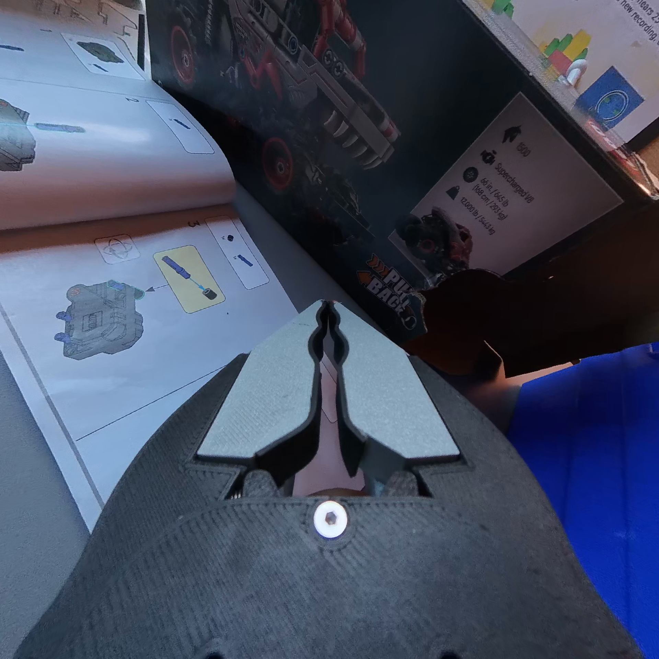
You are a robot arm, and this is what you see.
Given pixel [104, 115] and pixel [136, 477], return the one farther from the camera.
pixel [104, 115]

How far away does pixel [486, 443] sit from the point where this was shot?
approximately 6.8 cm

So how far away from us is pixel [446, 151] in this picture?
approximately 11.9 cm

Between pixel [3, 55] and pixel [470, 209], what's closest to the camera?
pixel [470, 209]

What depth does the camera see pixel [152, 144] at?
approximately 14.7 cm

